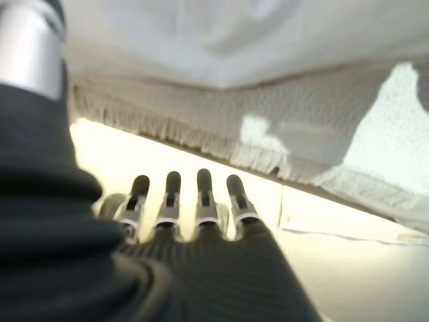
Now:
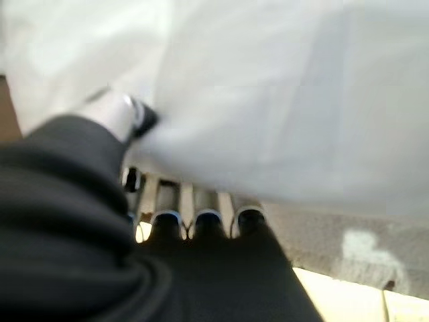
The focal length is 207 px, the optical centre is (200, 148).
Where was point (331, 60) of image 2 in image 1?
out of view
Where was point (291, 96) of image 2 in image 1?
out of view
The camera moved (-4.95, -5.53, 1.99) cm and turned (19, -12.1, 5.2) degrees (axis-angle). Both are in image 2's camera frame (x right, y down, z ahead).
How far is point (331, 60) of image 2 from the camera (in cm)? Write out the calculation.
Same point in image 1: out of view, so can't triangulate
Estimated depth: about 10.7 cm
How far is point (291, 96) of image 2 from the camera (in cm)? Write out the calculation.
Same point in image 1: out of view, so can't triangulate
Estimated depth: about 10.7 cm
